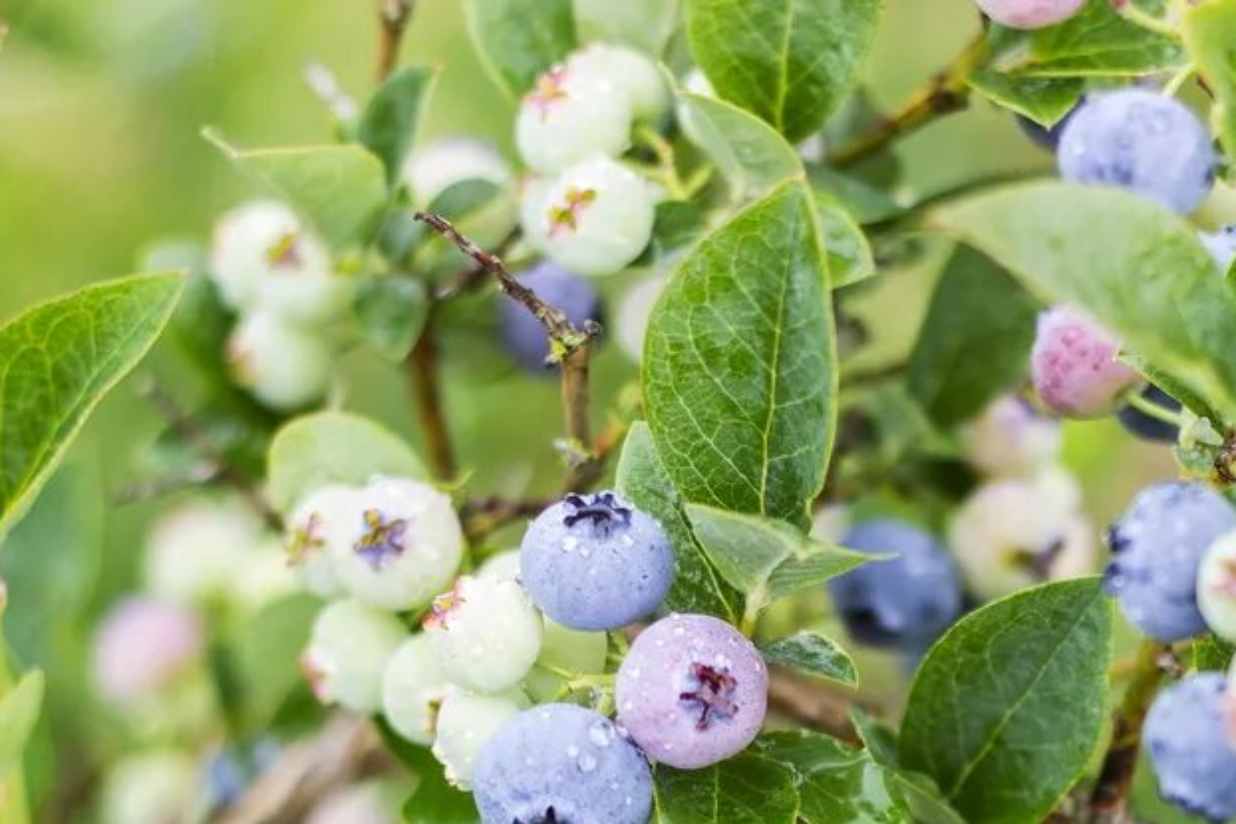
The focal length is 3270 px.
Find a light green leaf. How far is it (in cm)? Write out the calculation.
Location: (746, 364)
Opposite edges: (736, 509), (762, 199)
Span in the image = sqrt((762 - 736)^2 + (509 - 199)^2) = 311 px
Physical span ≈ 3.1 cm
Distance from the camera = focal length * physical span / span in the image = 3270 * 3.1 / 311 = 32.6 cm
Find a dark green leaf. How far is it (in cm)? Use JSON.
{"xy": [1014, 705], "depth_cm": 34.4}
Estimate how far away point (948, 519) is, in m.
0.397
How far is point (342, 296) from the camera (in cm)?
39.0
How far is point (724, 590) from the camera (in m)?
0.335
